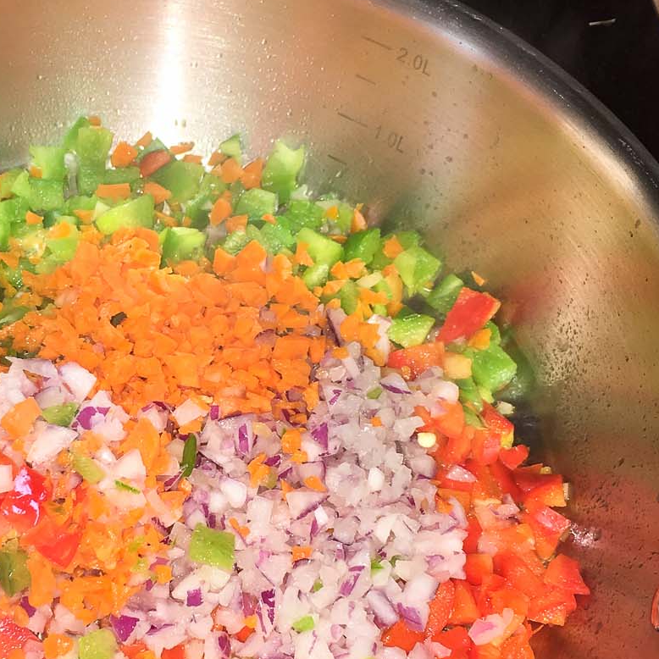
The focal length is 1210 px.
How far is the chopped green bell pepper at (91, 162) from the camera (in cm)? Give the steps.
Edge pixels: (96, 124), (83, 194)
Actual size ≈ 2.0 cm
Size in pixels = √((96 − 83)² + (194 − 124)²) = 71 px
Depth = focal length × actual size / size in pixels = 1210 × 2.0 / 71 = 34.1 cm
